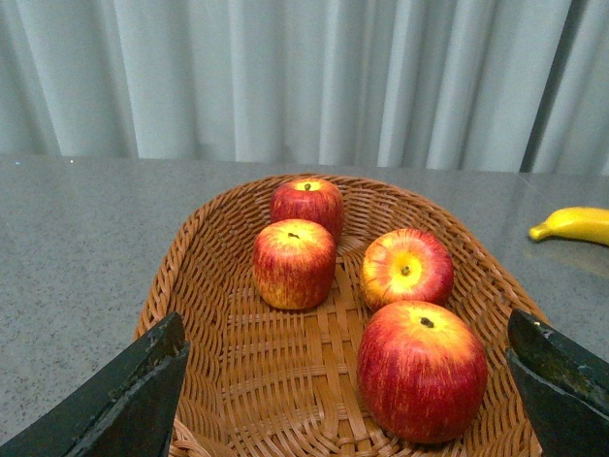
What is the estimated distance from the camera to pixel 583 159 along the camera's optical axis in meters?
0.669

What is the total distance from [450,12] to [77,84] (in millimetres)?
587

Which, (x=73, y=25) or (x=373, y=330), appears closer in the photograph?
(x=373, y=330)

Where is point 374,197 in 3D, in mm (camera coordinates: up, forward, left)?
(32, 403, -73)

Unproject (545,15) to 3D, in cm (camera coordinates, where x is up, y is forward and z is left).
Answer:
(30.1, 54.7, -34.1)

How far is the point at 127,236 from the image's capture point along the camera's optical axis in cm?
43.4

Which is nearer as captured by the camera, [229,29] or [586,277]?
[586,277]

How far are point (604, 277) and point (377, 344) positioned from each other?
0.322 m

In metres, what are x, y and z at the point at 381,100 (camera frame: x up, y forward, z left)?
(0.206, 0.624, -0.124)

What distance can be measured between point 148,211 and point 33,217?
0.137 meters

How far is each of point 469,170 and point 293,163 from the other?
1.016ft

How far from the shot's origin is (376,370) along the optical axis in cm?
19.8

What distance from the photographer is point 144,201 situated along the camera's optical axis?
51.5 centimetres

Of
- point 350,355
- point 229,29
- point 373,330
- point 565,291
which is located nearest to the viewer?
point 373,330

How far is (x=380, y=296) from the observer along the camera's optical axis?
27.0cm

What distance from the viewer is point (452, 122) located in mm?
620

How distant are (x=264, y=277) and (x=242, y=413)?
98mm

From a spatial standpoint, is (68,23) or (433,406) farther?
(68,23)

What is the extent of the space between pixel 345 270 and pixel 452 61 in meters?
0.402

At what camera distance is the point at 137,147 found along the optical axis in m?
0.669

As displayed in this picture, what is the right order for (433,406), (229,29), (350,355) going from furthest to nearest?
1. (229,29)
2. (350,355)
3. (433,406)

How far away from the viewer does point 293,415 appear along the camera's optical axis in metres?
0.226

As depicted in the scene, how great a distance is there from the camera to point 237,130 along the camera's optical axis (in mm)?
632
